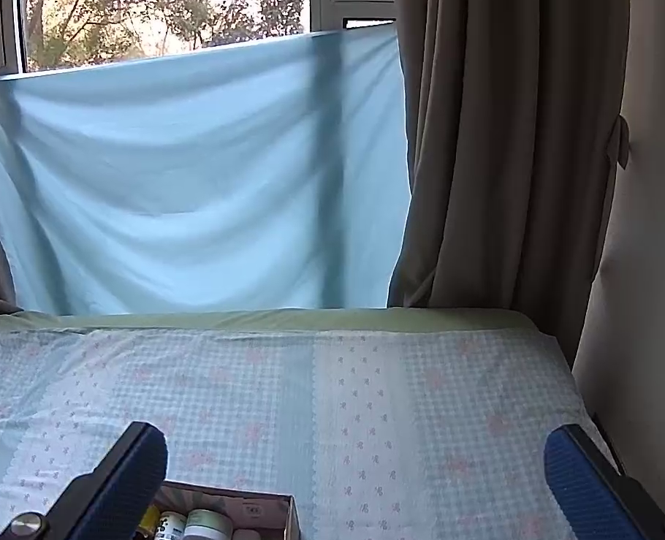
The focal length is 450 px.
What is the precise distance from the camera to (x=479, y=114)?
2.570ft

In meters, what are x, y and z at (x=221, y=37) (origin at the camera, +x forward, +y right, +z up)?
(0.974, -0.274, 0.573)

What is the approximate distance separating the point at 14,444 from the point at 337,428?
25.60 inches

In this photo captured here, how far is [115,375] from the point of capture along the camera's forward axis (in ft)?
2.81

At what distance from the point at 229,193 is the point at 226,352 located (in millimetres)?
424

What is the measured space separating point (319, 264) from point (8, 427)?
88.6 cm

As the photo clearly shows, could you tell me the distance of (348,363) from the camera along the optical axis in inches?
34.30

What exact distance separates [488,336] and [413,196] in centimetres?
33.4

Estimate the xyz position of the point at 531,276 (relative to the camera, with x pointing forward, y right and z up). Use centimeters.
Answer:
(100.4, 47.7, -1.1)

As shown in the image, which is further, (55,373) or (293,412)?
(55,373)

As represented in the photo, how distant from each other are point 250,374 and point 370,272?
0.50m

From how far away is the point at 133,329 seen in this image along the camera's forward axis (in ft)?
3.23

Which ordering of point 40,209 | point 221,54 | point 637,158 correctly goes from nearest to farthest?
1. point 637,158
2. point 221,54
3. point 40,209

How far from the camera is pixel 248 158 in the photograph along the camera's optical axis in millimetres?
1077

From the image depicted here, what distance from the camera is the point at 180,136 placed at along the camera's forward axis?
1.05 m

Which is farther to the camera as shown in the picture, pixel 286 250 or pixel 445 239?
pixel 286 250

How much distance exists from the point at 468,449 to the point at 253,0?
42.11 inches

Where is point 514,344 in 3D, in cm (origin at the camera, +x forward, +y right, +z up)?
(88.7, 38.6, -15.5)

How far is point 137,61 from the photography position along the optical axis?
959 millimetres

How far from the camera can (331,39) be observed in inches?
36.98

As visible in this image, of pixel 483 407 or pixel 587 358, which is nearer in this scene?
pixel 483 407

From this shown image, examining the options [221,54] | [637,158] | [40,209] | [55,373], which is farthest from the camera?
[40,209]

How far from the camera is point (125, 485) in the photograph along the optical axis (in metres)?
0.09
